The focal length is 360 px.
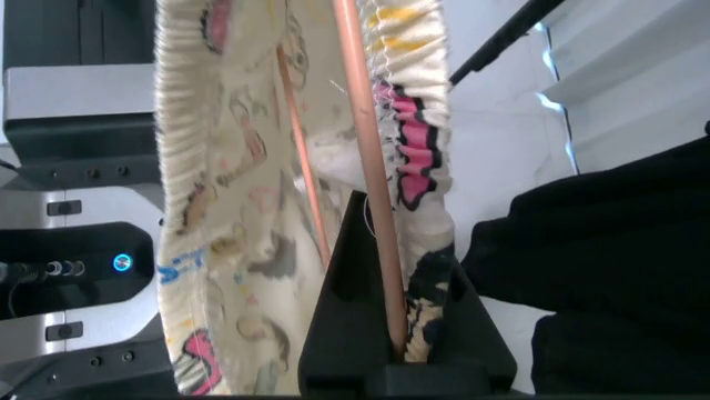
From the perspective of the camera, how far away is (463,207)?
1.274 metres

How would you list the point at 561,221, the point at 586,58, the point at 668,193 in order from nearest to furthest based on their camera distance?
the point at 668,193
the point at 561,221
the point at 586,58

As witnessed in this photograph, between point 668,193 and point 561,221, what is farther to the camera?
point 561,221

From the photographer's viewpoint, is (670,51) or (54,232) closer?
(54,232)

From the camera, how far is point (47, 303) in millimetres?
304

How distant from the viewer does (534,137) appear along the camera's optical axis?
4.644 feet

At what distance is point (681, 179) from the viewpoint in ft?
1.636

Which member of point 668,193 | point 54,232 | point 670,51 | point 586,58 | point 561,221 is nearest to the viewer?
point 54,232

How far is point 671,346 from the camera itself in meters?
0.333

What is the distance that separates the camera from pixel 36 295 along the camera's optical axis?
0.303 m

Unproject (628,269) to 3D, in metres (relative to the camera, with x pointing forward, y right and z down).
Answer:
(0.436, 0.340, 0.085)

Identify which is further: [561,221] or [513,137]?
[513,137]

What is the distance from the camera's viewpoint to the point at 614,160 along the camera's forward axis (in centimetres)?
126.0

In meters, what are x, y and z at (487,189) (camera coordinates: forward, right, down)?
(1.315, 0.494, -0.040)

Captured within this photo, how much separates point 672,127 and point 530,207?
0.685 meters

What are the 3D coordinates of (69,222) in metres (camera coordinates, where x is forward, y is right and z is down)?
(0.318, -0.256, 0.020)

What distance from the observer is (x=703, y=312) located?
33.6 centimetres

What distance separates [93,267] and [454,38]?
4.678 ft

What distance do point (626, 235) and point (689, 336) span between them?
187mm

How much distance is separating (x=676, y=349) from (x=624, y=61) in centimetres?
119.6

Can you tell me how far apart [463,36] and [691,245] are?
1.239 m

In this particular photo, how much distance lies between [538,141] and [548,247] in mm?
956

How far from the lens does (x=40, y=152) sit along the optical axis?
0.335 m
